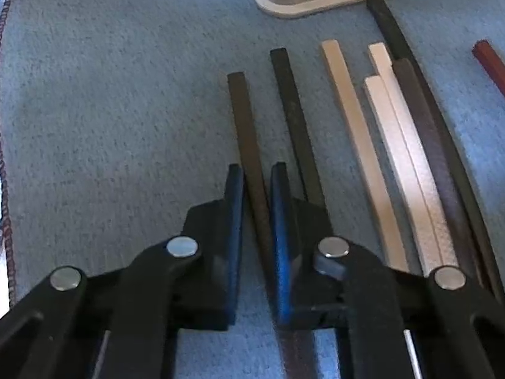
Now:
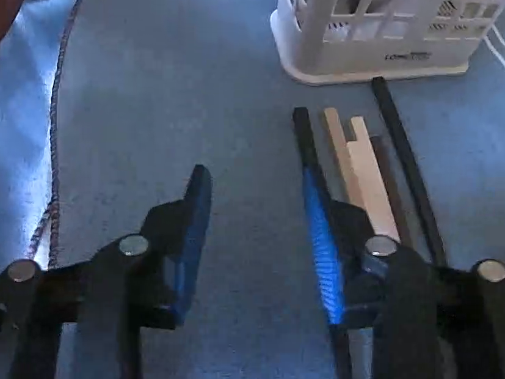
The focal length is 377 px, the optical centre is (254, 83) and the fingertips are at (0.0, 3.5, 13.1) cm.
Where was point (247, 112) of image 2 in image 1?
[216, 67]
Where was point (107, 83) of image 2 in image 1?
[52, 70]
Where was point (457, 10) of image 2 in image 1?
out of view
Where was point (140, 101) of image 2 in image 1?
[90, 81]
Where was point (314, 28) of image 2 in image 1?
out of view
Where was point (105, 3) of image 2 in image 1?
out of view
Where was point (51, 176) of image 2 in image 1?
[1, 187]
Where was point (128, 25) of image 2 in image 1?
out of view
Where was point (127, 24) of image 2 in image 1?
out of view
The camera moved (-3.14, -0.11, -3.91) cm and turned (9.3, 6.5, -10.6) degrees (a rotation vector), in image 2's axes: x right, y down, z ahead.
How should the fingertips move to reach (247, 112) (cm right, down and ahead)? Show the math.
Same point in image 1: (216, 67)
Lens distortion: small
Corrected for the turn = (216, 67) rotated by (-9.3, -6.5, 10.6) degrees = (170, 117)
Shift in x = 170 - 247 = -77 px
Pixels from centre = 170 - 254 = -84 px
Depth = (focal length * move right - pixels from centre * move ahead) / shift = (377 * (-3.14) - (-84) * (-3.91)) / (-77) = (-1183.78 - 328.44) / (-77) = -1512.22 / (-77) = 19.6 cm
Right of the camera = (x - centre x) * depth / focal length = (247 - 254) * 19.6 / 377 = -0.4 cm
Down from the camera = (y - centre y) * depth / focal length = (112 - 83) * 19.6 / 377 = 1.5 cm
From the fingertips = (right, down, depth) - fingertips = (-0.4, 1.5, 19.6) - (0.0, 3.5, 13.1) = (-0.4, -2.0, 6.5) cm
Between the fingers? no
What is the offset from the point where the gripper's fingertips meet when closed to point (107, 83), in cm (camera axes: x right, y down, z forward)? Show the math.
Same point in image 1: (52, 70)
Lens distortion: too large to triangulate
Depth ~ 17.3 cm
Right of the camera ~ -7.1 cm
Down from the camera ~ 0.0 cm
From the fingertips = (right, down, depth) - fingertips = (-7.1, 0.0, 17.3) - (0.0, 3.5, 13.1) = (-7.1, -3.5, 4.2) cm
Between the fingers? no
